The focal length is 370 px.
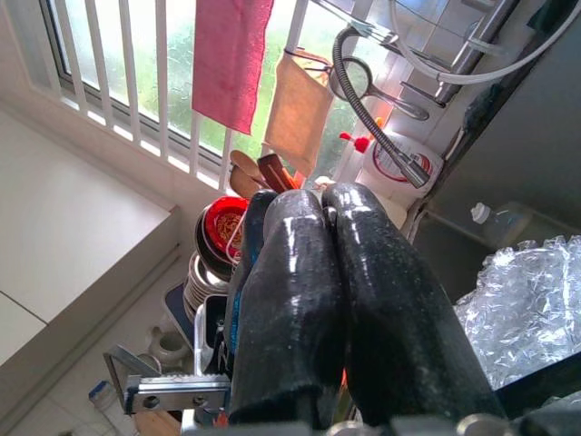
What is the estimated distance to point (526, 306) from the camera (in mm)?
138

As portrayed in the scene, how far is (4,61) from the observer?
3.308ft

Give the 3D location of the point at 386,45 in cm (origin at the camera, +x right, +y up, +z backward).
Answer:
(14.5, 24.8, -54.1)

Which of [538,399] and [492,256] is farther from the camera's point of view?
[492,256]

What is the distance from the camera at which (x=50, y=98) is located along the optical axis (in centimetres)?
99.7

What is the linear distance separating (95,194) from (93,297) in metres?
0.278

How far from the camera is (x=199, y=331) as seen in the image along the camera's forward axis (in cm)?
21.6

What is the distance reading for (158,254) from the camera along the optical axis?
983 mm

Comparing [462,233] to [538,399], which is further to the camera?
[462,233]

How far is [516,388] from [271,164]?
2.245ft

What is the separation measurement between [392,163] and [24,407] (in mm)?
919

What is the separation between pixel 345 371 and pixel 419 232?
1.958 ft

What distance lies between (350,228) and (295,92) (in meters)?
0.686

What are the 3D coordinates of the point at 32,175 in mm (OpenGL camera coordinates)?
(-674, 92, -941)

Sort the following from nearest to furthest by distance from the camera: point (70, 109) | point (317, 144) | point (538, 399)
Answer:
1. point (538, 399)
2. point (317, 144)
3. point (70, 109)

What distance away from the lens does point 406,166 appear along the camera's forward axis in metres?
0.468

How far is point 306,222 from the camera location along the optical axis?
0.069 metres

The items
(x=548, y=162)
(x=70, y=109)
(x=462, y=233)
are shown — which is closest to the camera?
(x=548, y=162)

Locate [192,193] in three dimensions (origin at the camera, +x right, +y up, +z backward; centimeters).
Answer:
(-25.3, 4.8, -94.3)

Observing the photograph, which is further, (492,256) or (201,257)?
(201,257)

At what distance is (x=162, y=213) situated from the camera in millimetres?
951

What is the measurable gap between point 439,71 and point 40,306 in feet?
2.850

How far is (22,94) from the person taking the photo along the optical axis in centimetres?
104.9
